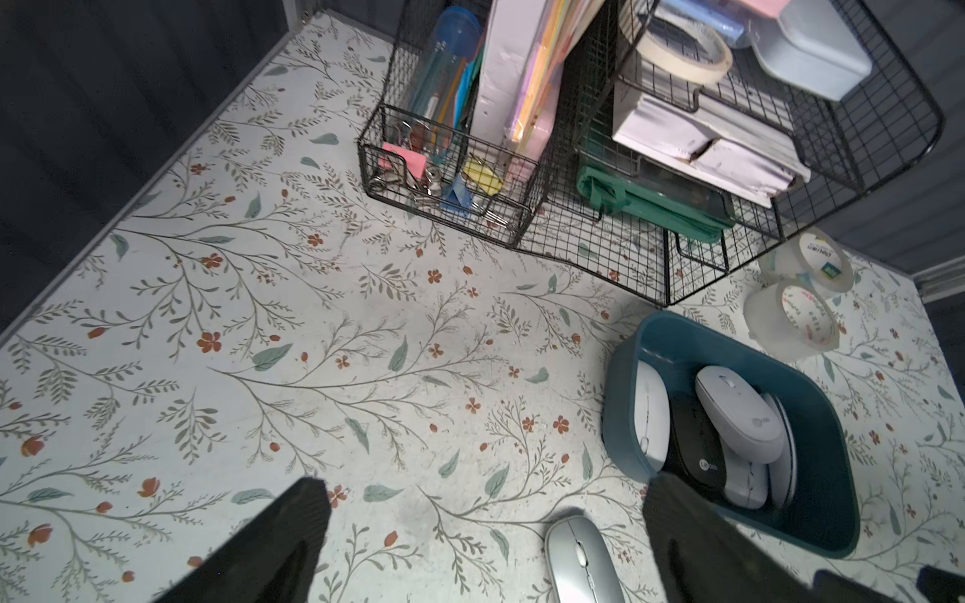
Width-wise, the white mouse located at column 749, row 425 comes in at 5.8 centimeters.
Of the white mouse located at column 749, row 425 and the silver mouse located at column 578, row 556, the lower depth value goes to the silver mouse.
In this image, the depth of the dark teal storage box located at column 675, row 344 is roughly 38.4 centimeters.
